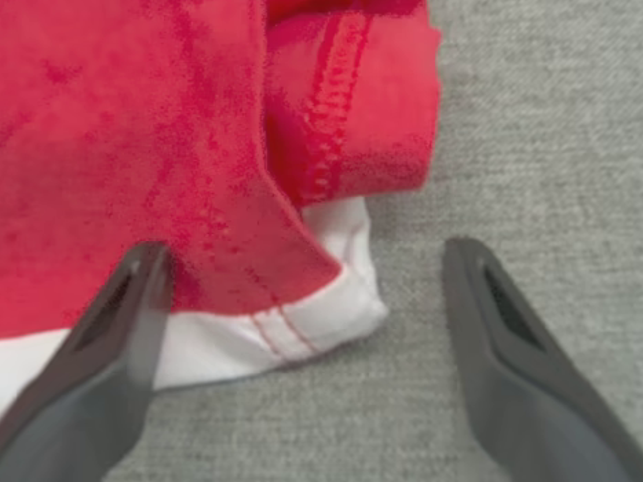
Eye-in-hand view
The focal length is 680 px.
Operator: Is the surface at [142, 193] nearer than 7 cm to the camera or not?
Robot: No.
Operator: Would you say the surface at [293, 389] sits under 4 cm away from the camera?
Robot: No.
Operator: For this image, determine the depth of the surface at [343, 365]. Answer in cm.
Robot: 10.2 cm.
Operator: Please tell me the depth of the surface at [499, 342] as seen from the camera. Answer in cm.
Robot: 8.7 cm.
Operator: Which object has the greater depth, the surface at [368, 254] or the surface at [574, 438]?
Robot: The surface at [368, 254].
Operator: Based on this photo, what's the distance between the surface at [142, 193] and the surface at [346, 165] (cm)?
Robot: 3.1 cm.
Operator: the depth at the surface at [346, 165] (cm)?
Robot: 9.2 cm.
